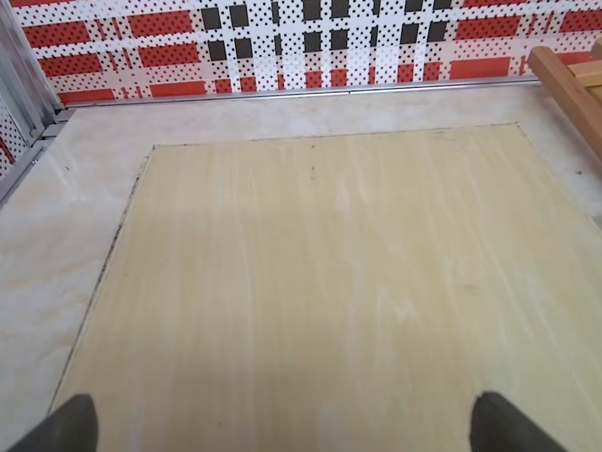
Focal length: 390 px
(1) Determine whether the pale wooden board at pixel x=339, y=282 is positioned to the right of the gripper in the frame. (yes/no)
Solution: yes
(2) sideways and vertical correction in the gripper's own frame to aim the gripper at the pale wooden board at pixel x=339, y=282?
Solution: right 3.3 centimetres, then down 5.5 centimetres
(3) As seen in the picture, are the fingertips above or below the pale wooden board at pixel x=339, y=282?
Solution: below
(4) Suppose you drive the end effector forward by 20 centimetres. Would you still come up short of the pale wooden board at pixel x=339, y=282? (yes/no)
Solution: no
